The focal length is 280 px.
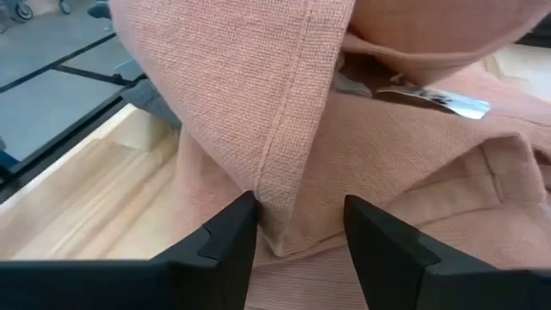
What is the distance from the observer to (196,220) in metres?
0.139

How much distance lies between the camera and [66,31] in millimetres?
2319

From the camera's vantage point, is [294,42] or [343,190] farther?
[343,190]

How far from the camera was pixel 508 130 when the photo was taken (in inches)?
4.90

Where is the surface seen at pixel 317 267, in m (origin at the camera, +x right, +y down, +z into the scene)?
(0.020, 0.052, 0.131)

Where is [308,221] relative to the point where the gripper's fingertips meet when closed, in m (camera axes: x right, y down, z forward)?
(0.003, 0.009, 0.008)

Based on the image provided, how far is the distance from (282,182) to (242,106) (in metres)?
0.031

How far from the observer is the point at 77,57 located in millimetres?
2021

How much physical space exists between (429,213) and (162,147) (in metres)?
0.165

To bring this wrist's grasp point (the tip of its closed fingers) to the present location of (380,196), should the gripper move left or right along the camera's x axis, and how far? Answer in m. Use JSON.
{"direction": "right", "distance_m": 0.032}

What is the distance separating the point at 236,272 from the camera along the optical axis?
0.070m

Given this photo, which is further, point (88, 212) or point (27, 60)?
point (27, 60)

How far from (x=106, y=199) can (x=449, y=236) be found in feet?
0.595

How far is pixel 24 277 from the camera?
35 mm

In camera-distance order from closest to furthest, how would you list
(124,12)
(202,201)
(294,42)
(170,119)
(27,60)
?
(294,42) → (124,12) → (202,201) → (170,119) → (27,60)

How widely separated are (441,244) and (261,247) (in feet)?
0.239

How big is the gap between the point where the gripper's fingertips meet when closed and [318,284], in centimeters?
4.4

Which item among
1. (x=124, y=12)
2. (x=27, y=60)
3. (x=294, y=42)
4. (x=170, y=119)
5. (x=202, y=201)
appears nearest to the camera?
(x=294, y=42)

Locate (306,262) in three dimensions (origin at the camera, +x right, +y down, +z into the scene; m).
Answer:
(0.015, 0.050, 0.133)

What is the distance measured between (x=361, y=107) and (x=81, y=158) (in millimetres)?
177

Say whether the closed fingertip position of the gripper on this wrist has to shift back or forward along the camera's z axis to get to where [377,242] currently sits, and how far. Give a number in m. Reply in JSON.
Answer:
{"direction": "back", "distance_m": 0.031}

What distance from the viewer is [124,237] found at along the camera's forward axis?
0.142 m

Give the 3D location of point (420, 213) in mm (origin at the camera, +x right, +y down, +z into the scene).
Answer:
(70, 27, 134)

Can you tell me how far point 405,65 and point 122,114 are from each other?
7.88 inches

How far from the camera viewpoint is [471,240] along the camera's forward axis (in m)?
0.128

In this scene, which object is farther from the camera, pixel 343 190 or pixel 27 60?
pixel 27 60

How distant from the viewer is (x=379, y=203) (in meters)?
0.114
